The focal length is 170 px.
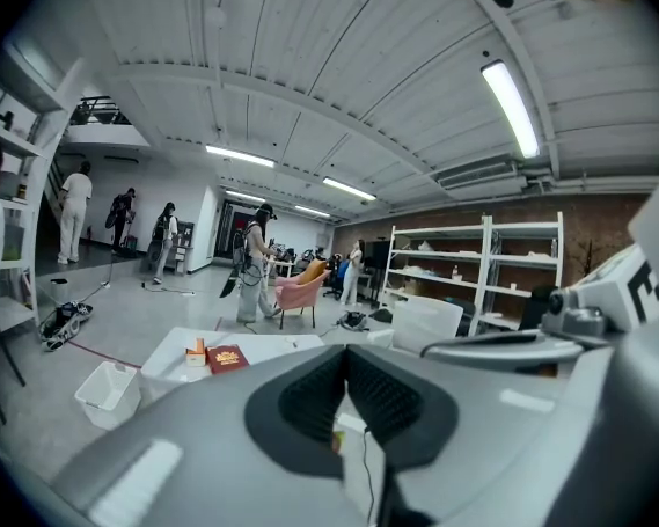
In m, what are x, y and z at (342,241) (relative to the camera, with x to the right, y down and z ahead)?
(0.443, -0.771, 6.065)

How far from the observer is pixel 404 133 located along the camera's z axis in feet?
6.328

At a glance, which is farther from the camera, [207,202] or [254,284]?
[207,202]

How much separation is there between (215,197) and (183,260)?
2.478m

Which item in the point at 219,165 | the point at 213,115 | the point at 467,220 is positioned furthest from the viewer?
the point at 219,165

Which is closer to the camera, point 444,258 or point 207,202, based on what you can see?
point 444,258

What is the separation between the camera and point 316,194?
5056mm

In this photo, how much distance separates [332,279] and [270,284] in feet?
5.682

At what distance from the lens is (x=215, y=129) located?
229.5cm

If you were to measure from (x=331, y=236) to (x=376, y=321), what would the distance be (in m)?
3.786

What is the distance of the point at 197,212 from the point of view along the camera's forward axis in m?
3.874

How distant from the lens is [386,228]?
15.812ft

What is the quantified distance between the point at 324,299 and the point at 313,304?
1871mm

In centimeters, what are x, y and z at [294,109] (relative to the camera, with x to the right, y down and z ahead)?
(-49.8, -204.6, 186.1)

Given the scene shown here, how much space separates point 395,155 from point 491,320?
102.97 inches

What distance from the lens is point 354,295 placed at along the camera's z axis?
410.7 centimetres

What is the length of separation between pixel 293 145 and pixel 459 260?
3634mm

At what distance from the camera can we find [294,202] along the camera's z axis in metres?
5.472

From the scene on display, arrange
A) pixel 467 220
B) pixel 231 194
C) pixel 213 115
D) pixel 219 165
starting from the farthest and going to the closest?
pixel 231 194
pixel 219 165
pixel 467 220
pixel 213 115

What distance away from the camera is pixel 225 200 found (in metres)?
5.610

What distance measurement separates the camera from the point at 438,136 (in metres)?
1.760

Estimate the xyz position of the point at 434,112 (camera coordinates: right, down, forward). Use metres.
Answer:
(1.191, -1.749, 1.420)

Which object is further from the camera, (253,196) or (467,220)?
(253,196)
